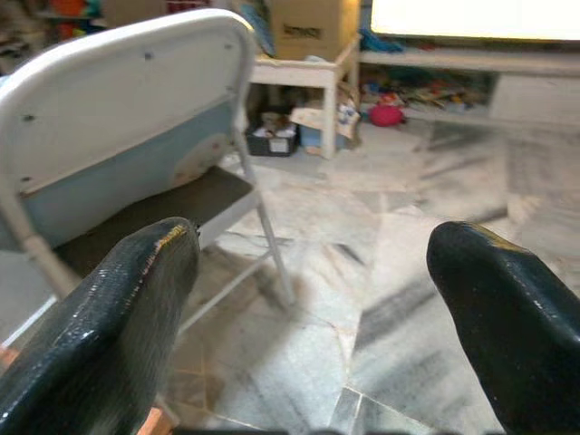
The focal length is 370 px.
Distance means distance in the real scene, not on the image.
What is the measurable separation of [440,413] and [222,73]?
798mm

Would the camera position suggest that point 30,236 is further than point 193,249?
Yes

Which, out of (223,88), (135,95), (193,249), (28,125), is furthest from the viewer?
(223,88)

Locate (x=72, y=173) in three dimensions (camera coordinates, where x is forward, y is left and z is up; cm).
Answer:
(49.8, 29.7, 5.7)

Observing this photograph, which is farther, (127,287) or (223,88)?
(223,88)

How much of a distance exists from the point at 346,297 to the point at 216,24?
0.75m

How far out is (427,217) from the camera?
126.2 cm

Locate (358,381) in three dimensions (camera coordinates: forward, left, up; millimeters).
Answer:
(844, -150, -378)

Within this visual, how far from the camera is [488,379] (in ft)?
0.25

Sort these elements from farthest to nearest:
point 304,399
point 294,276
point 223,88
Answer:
point 294,276
point 304,399
point 223,88

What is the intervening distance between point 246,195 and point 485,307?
0.71 meters

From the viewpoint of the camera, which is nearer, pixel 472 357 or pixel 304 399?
pixel 472 357

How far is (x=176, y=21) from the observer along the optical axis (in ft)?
1.49

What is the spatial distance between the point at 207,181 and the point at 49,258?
1.136 ft

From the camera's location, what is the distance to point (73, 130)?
448mm

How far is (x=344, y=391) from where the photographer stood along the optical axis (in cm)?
83.1

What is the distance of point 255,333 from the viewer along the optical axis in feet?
3.11

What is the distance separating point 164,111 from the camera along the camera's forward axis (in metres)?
0.55

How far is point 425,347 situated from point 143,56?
0.85 meters

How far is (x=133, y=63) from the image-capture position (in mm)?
442

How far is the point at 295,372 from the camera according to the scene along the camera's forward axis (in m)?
0.87

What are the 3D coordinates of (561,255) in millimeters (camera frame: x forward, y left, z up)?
(1111, -808, -117)

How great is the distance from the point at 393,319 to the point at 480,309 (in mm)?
945
